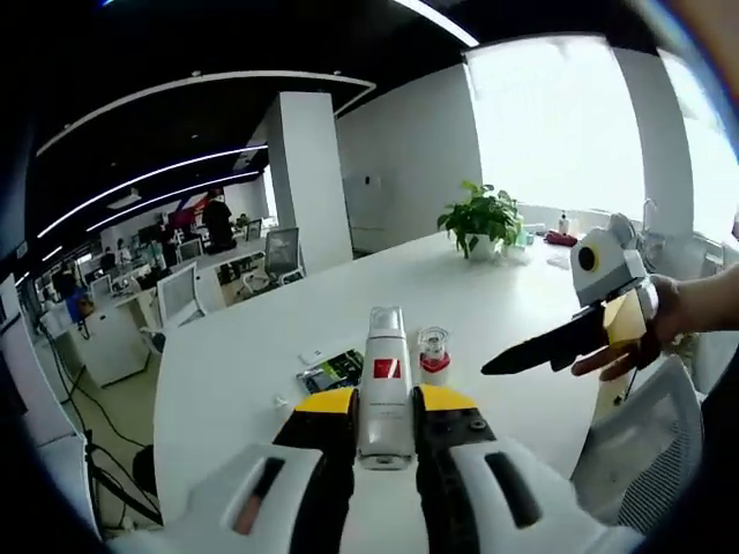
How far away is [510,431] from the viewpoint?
0.937ft

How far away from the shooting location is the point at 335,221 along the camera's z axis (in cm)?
305.2

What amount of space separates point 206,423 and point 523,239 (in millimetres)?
1516

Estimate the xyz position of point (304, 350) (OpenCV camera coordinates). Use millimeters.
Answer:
(-181, 190, 593)

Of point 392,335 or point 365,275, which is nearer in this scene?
point 392,335

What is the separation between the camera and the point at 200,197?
14.563 ft

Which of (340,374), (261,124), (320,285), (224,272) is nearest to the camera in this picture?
(340,374)

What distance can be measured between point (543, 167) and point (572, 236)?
3.572 ft

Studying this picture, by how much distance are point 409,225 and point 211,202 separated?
129.67 inches

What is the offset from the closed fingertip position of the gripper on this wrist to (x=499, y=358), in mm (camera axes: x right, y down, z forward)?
(116, 23, 67)

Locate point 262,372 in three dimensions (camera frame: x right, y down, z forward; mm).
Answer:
(-272, 233, 518)

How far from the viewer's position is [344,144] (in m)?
3.68

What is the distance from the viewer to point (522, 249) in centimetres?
97.7

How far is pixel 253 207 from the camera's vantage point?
5.39 metres

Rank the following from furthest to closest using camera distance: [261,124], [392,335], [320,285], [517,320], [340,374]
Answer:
[261,124] → [320,285] → [517,320] → [340,374] → [392,335]

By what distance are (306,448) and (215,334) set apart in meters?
0.86

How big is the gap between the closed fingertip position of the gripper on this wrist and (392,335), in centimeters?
2.9

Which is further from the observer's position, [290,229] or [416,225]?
[416,225]

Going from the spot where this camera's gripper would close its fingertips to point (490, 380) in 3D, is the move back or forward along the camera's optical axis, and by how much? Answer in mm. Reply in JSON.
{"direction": "forward", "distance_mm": 280}

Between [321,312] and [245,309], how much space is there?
0.36 meters

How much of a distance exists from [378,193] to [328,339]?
3154 mm

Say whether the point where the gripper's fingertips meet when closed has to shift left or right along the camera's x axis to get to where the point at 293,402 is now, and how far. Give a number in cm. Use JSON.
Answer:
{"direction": "left", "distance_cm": 15.8}

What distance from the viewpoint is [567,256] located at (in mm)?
928

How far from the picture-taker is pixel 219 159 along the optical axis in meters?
4.34

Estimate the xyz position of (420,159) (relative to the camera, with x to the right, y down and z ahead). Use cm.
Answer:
(58.0, -145.0, 273.4)

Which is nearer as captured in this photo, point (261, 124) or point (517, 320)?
point (517, 320)

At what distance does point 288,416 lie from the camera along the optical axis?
1.276 feet
